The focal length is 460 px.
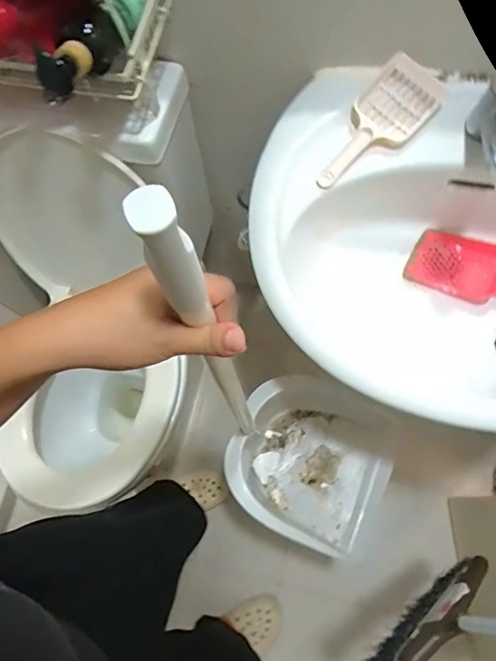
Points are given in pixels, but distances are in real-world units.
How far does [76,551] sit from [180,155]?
78.7 centimetres

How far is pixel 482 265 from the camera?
67.0 centimetres

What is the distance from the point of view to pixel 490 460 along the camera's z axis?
44.45 inches

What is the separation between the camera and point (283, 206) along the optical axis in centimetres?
60.1

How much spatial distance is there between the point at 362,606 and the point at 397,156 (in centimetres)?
99.9

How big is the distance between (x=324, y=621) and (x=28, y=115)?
3.918 ft

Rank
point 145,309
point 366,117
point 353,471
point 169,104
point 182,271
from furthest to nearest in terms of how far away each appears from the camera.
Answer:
point 353,471 → point 169,104 → point 366,117 → point 145,309 → point 182,271

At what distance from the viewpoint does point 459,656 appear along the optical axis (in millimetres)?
1009

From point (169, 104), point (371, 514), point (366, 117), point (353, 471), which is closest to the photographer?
point (366, 117)

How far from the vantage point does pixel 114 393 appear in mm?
1160

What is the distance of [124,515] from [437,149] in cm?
90.4

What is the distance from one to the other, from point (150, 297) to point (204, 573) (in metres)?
1.05

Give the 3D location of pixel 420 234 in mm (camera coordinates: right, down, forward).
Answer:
(264, -146, 705)

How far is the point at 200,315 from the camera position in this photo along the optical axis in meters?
0.27

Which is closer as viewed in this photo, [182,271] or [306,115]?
[182,271]

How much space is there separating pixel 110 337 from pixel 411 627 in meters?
0.63

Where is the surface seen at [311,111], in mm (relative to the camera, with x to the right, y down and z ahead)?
(86, -299, 629)

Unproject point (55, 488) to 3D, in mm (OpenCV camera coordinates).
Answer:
(-350, 288, 839)

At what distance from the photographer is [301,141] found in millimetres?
623

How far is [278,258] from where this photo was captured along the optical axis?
0.57 metres

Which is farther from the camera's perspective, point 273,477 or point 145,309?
point 273,477

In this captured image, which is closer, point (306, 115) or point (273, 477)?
point (306, 115)

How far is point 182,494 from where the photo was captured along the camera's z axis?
3.460 ft
